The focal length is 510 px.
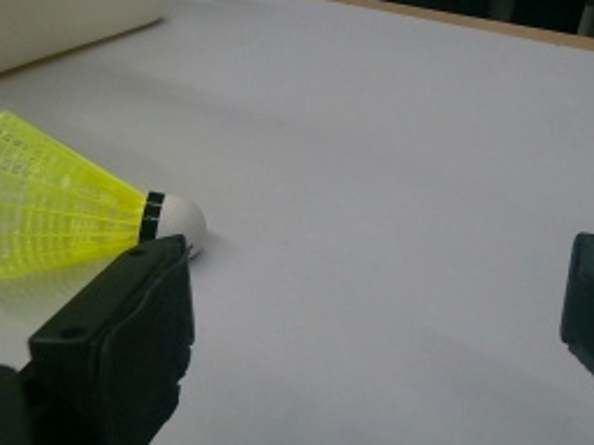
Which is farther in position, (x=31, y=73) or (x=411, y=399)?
(x=31, y=73)

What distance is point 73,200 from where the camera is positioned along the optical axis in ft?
0.605

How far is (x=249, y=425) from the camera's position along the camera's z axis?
0.149 meters

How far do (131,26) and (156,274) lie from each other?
0.405 metres

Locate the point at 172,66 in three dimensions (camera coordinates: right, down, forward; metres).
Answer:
(-0.089, -0.114, 0.375)

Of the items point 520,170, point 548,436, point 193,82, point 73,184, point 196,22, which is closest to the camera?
point 548,436

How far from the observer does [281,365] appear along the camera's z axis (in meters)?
0.166

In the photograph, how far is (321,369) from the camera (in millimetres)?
164

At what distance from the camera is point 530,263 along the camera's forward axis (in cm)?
19.9

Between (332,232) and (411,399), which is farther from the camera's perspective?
(332,232)

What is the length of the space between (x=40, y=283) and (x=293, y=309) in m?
0.099

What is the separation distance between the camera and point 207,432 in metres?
0.149

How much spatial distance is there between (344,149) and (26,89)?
22.4 cm

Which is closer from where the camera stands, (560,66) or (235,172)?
(235,172)

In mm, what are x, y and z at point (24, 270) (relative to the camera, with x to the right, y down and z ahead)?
(-97, 17, 187)

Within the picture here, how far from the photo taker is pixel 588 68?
0.356 m

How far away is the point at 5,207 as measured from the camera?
0.583ft

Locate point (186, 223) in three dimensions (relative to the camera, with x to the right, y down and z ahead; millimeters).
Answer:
(-42, 1, 196)

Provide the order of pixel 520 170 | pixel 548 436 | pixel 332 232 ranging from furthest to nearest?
pixel 520 170
pixel 332 232
pixel 548 436

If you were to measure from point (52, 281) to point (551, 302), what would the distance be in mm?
191

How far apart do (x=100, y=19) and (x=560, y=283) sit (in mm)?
381

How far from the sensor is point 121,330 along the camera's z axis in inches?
2.66

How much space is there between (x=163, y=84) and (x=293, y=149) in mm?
127
